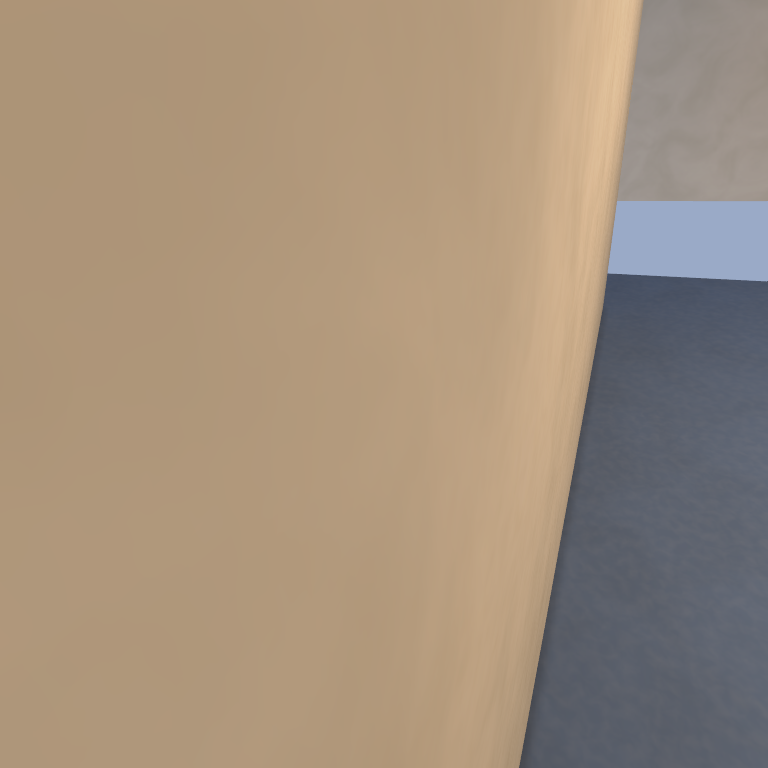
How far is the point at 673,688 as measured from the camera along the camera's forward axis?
1.686 m

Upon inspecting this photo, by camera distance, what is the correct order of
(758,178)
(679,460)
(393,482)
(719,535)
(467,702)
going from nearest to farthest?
(393,482) → (467,702) → (719,535) → (679,460) → (758,178)

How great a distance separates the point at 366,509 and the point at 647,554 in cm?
225.9

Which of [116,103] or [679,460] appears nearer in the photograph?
[116,103]

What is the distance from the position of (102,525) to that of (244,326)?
0.164ft

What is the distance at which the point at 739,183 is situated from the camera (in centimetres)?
520.5

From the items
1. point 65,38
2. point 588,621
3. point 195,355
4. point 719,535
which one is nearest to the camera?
point 65,38

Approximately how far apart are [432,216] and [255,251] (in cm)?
12.3

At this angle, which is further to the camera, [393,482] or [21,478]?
[393,482]

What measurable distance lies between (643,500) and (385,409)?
8.058 feet

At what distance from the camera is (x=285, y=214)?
12.8 cm

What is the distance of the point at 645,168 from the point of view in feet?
17.863

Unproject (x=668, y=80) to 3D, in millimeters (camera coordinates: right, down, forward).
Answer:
(2682, -2862, 4975)

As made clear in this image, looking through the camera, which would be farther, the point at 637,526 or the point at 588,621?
the point at 637,526

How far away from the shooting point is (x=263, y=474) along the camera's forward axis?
13.4 cm

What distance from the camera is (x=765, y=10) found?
446.4 cm

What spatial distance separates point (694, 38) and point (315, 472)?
6.217m

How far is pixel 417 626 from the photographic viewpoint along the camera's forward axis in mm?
292

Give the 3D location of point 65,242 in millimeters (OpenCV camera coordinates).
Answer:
(-47, -21, 78)

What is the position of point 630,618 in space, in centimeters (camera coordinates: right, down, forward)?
(88.3, 84.0, 189.0)

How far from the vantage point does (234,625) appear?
13.1 cm

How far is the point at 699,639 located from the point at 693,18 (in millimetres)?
5274

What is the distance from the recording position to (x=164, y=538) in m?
0.105
